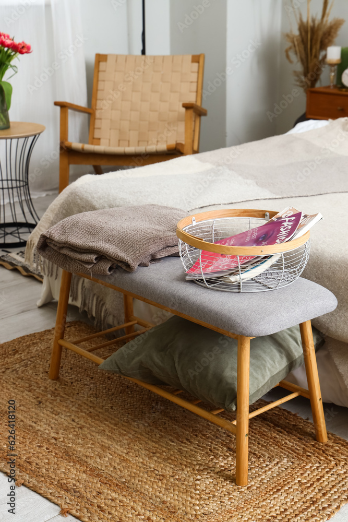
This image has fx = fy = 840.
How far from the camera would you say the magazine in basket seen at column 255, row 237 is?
1.94 m
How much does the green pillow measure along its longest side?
0.50 m
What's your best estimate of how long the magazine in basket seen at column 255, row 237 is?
0.34 m
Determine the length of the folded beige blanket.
0.38 m
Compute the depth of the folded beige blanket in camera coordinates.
2.06 m
